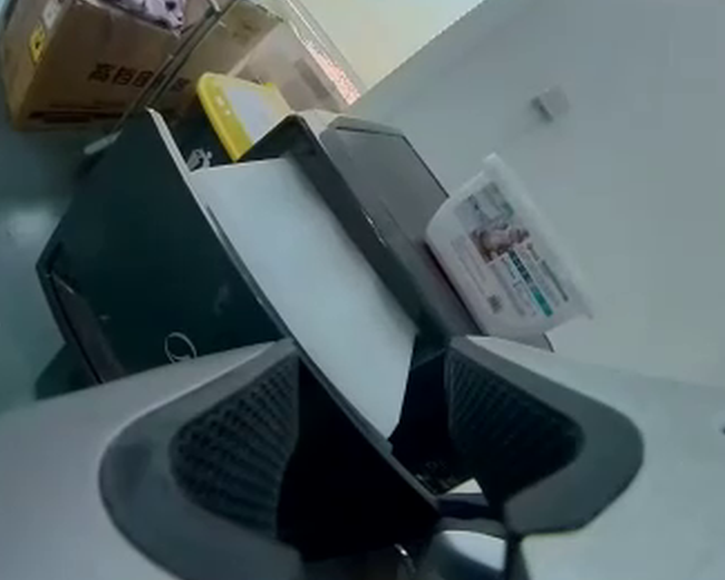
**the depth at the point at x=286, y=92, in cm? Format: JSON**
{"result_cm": 135.3}

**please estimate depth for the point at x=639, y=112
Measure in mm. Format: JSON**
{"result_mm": 733}

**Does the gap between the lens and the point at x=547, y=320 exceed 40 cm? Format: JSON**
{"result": false}

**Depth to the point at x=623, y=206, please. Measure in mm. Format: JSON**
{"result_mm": 870}

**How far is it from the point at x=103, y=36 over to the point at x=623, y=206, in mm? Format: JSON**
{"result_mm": 1562}

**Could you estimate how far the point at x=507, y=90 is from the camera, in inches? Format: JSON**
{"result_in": 31.4}

